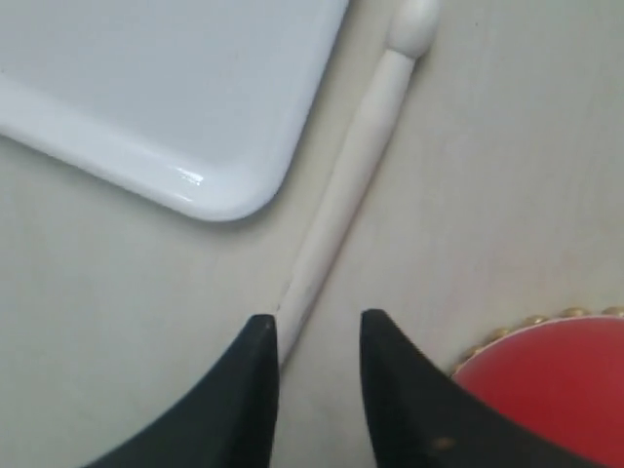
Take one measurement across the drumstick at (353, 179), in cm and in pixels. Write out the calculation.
Actual size ≈ 1.4 cm
Endpoints: (333, 171), (367, 185)
Apparent size = √((367 − 333)² + (185 − 171)²) = 37 px
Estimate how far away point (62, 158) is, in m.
0.197
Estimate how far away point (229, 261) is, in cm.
20.6
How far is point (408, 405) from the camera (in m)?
0.076
